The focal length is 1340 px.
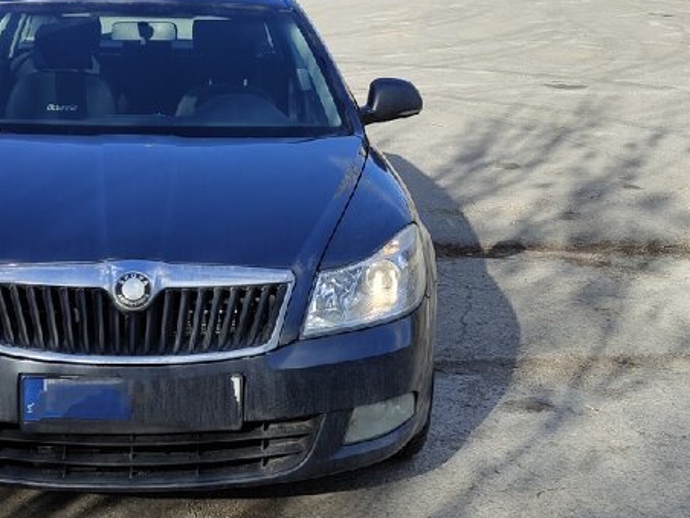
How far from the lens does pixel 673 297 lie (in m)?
6.31

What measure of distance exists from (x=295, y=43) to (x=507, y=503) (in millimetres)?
2104

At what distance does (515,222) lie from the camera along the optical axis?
7674mm

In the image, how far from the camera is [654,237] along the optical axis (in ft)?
24.3

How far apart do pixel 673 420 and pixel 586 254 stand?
242cm

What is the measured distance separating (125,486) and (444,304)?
2811mm

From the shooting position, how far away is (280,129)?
4.62m

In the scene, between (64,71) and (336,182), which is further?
(64,71)

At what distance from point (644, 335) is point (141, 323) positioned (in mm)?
2914

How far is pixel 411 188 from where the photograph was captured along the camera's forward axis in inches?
335

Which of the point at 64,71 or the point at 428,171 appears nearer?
the point at 64,71

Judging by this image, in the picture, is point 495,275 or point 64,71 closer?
point 64,71

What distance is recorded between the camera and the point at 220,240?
3583 mm

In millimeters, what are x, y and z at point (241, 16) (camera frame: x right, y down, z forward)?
(-410, -966, 5283)

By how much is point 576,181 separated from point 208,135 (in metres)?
4.84

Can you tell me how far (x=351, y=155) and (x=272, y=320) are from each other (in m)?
1.06

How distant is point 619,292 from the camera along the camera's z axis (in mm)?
6355

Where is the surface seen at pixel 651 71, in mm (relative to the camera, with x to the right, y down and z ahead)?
(3319, -2053, 14878)

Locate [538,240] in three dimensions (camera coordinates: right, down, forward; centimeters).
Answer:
(102, -10, 726)

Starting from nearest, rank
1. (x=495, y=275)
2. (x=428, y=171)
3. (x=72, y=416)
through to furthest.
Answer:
(x=72, y=416) < (x=495, y=275) < (x=428, y=171)

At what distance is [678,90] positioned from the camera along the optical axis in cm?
1324

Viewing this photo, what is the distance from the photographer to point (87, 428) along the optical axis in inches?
130

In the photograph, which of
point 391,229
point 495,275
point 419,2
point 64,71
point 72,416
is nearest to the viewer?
point 72,416
